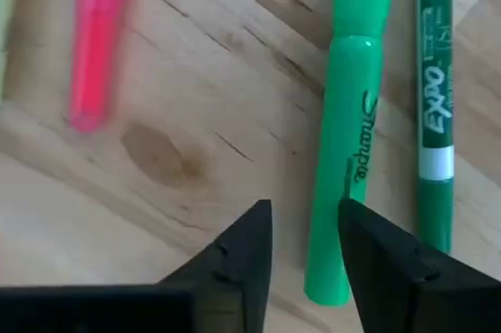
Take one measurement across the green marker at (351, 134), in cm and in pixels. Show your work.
Actual size ≈ 1.6 cm
Endpoints: (321, 132), (372, 137)
Apparent size = √((372 − 321)² + (137 − 132)²) = 51 px
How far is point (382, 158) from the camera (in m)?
0.123
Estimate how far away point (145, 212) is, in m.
0.130
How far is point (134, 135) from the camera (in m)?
0.122
